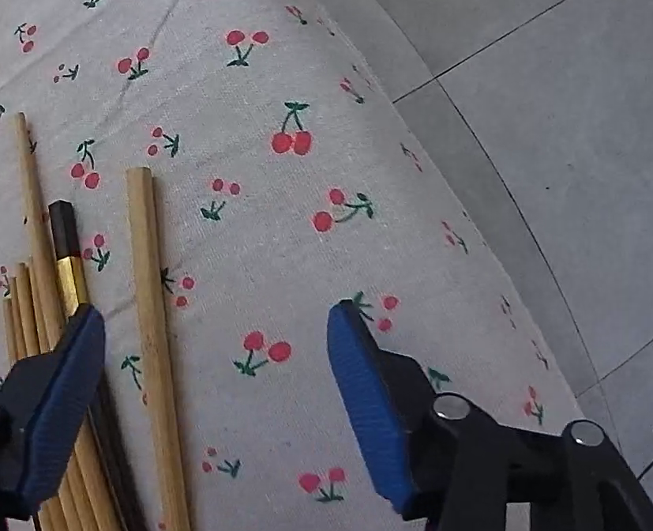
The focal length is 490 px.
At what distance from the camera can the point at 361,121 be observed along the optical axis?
14.7 cm

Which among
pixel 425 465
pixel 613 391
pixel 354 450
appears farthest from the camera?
pixel 613 391

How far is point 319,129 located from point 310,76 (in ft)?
0.064

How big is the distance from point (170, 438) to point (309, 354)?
52 mm

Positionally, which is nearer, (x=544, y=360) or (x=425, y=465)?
(x=425, y=465)

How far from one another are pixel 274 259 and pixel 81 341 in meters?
0.063

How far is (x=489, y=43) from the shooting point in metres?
0.396

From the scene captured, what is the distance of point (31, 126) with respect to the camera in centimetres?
16.2

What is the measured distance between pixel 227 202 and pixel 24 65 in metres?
0.116

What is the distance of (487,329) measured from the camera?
0.442ft

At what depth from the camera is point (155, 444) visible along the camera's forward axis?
143 millimetres

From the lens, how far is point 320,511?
13.7 cm

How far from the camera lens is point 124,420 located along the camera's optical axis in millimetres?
149

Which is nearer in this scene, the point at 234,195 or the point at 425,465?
the point at 425,465

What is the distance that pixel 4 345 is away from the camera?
0.158 metres

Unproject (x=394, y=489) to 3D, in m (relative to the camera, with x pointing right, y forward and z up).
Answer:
(0.013, 0.077, -0.038)

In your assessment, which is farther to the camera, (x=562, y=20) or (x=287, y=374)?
(x=562, y=20)

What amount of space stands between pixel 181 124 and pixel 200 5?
4.7 centimetres

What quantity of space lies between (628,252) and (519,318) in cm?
30.3

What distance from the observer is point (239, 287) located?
145 millimetres

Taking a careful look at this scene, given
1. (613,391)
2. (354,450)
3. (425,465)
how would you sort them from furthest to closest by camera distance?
(613,391), (354,450), (425,465)

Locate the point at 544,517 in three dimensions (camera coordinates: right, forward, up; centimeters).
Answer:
(4.0, 7.1, -4.4)

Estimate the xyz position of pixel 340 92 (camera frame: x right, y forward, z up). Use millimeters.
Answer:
(6, 149, 54)
